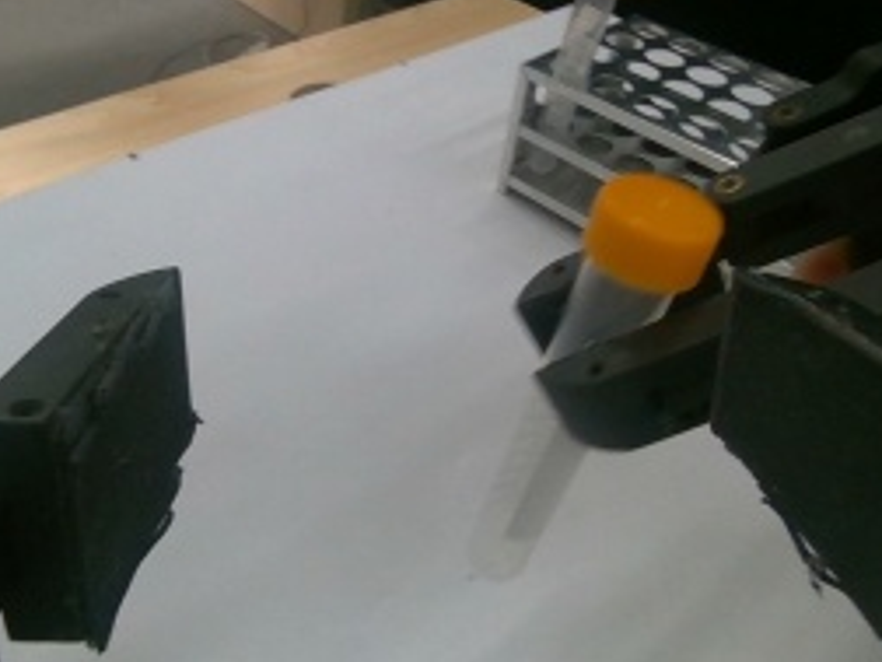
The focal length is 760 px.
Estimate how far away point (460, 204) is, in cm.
39.6
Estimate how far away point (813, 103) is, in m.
0.155
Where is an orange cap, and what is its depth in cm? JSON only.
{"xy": [656, 225], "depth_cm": 12.1}
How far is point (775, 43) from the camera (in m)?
1.073
